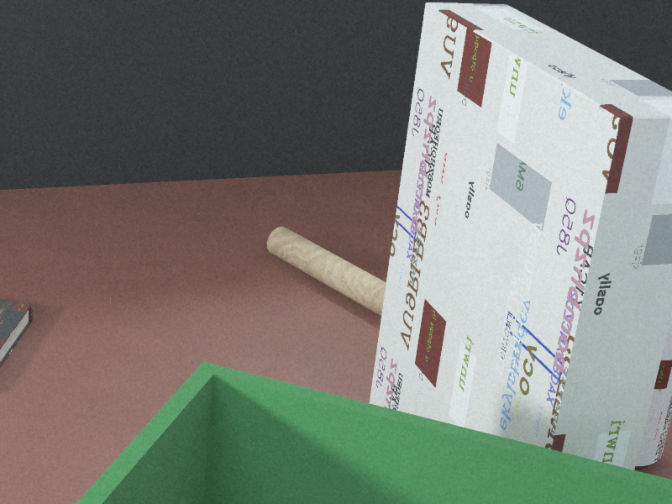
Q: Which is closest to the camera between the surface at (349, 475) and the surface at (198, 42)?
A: The surface at (349, 475).
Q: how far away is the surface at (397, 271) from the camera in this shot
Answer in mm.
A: 781 mm.
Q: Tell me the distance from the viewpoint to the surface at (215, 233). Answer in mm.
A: 1125 mm.
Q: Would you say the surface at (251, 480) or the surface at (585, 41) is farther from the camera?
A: The surface at (585, 41).
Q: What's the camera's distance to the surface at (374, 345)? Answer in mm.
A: 963 mm.
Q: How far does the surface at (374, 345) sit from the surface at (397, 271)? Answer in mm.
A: 192 mm.
